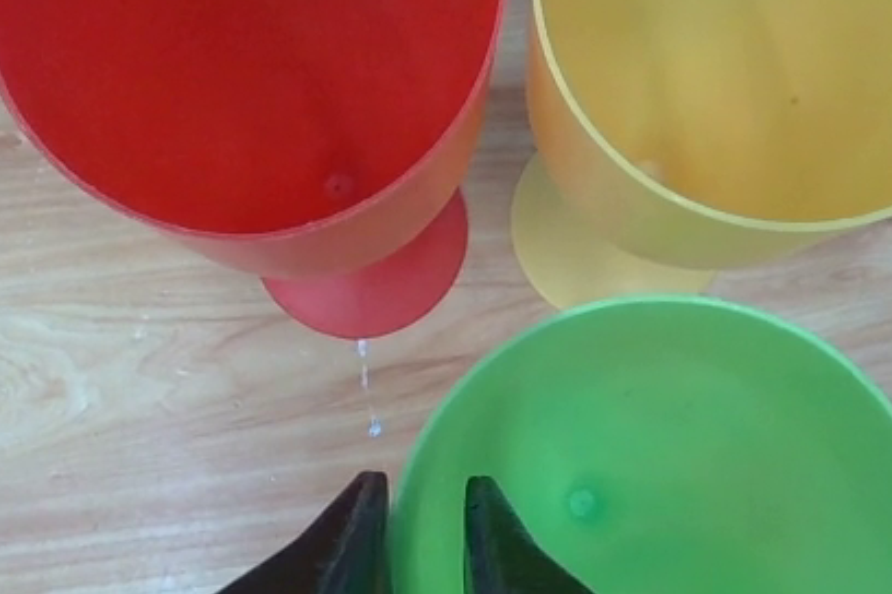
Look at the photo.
Query: Before grasping, the arm should get the green cup near <689, 448> into the image centre. Should the camera yaw right or left?
Result: Right.
Query: Were the green cup near <689, 448> and the red cup near <245, 53> swapped, would the camera then see the green cup near <689, 448> to the right or left of the red cup near <245, 53>?
Result: Left.
Query: Would the centre of the photo get closer to the red cup near <245, 53> if the red cup near <245, 53> were nudged slightly leftward?
Result: No.
